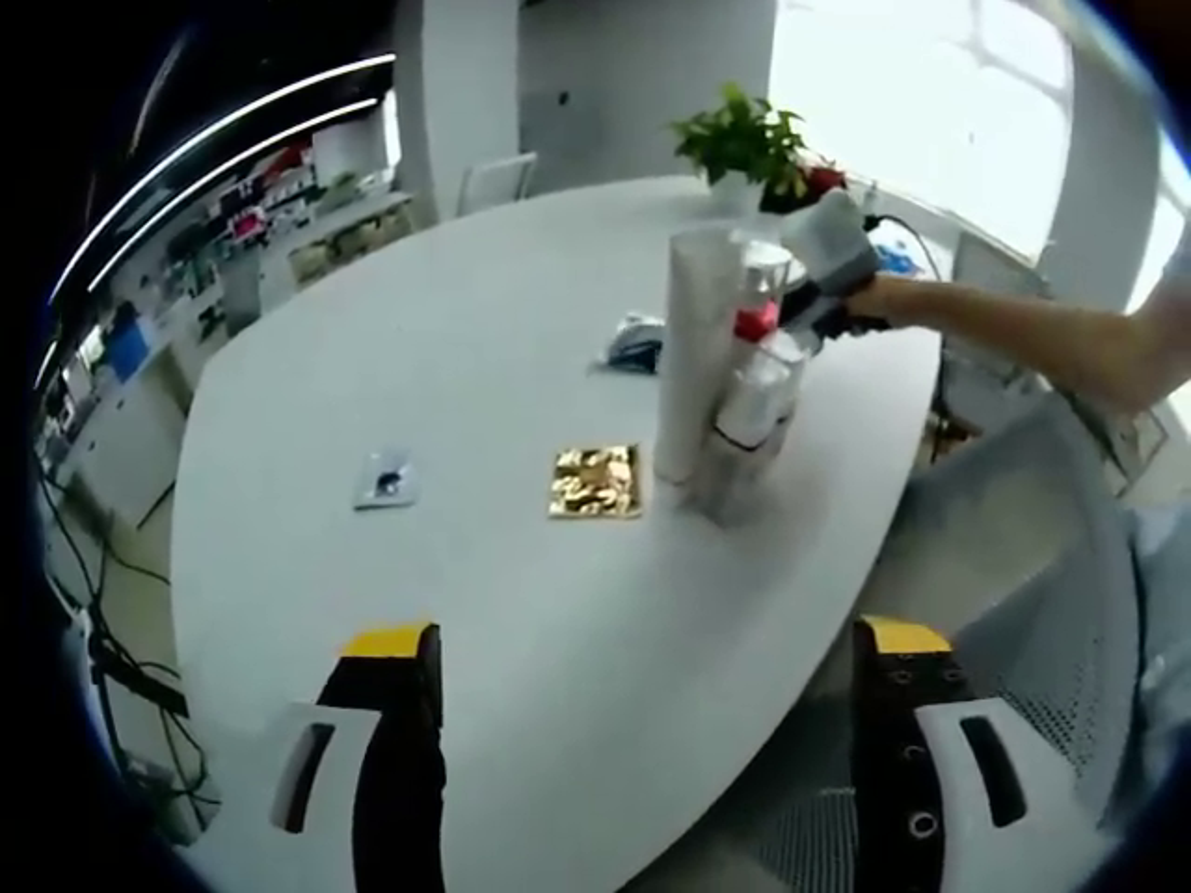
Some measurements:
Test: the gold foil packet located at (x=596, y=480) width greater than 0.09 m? no
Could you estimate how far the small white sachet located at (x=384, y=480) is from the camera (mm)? 280 mm
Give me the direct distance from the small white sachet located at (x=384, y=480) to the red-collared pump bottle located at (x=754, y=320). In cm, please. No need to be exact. 30 cm
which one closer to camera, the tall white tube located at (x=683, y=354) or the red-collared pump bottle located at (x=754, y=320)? the tall white tube
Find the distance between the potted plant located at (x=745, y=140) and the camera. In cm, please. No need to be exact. 69 cm
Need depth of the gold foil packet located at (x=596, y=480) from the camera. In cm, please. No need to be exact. 29 cm
